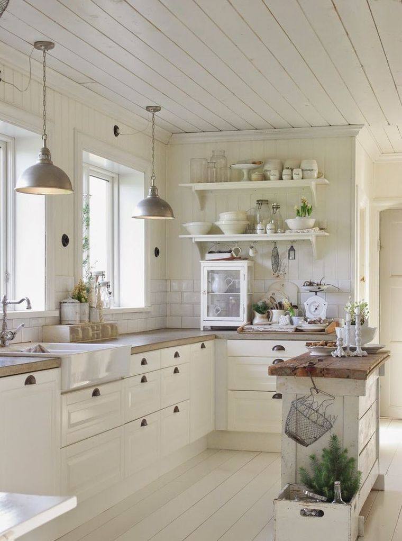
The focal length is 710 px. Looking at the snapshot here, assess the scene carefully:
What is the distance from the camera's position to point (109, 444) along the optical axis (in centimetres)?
387

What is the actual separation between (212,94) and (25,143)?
1.36 m

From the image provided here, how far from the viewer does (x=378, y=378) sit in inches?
177

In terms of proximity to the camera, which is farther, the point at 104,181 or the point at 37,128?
the point at 104,181

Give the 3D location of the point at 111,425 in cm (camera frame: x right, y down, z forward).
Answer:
(-49, 85, 390)

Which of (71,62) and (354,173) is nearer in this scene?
(71,62)

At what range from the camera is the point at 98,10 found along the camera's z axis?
3391 millimetres

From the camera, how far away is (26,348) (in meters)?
3.83

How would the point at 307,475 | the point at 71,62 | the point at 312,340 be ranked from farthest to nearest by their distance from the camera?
the point at 312,340
the point at 71,62
the point at 307,475

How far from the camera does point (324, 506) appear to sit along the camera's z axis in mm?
3148

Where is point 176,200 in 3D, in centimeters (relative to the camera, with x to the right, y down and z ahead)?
(-22, -62, 632)

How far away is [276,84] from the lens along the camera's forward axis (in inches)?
184

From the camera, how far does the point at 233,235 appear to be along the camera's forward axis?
5914mm

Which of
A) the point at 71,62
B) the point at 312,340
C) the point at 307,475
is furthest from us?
the point at 312,340

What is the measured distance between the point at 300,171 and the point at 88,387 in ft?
9.65

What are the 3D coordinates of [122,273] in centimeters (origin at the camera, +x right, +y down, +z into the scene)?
(-65, 3, 585)

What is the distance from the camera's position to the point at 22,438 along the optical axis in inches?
120

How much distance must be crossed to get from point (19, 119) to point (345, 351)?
2.28 meters

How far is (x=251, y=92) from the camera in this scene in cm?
488

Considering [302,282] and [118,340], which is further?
[302,282]

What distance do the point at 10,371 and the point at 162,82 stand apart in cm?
240

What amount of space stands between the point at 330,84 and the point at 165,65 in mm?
1139

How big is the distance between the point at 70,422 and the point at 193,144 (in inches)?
134
